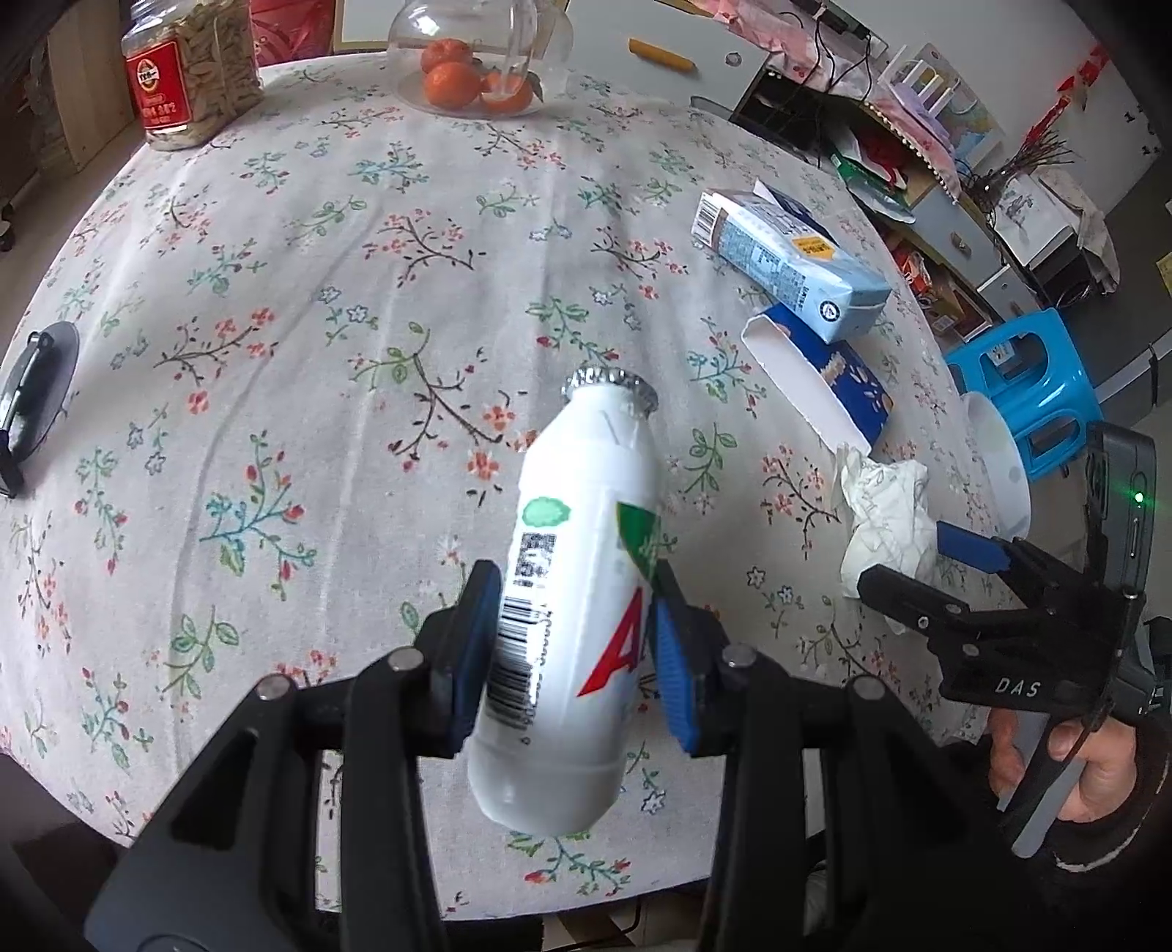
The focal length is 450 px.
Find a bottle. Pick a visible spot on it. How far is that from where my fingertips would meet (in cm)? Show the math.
Where the fingertips would meet: pixel (567, 578), depth ~ 13.1 cm
Bottle: pixel (547, 748), depth ~ 7.7 cm
Ahead = object depth - fingertip depth = 7.7 - 13.1 = -5.4 cm
Right of the fingertips ~ -0.4 cm
Down from the fingertips ~ 2.3 cm
Total distance = sqrt(ahead**2 + right**2 + down**2) = sqrt((-5.4)**2 + (-0.4)**2 + 2.3**2) = 5.9 cm
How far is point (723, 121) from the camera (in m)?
0.364
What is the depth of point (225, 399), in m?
0.133
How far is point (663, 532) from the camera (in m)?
0.168
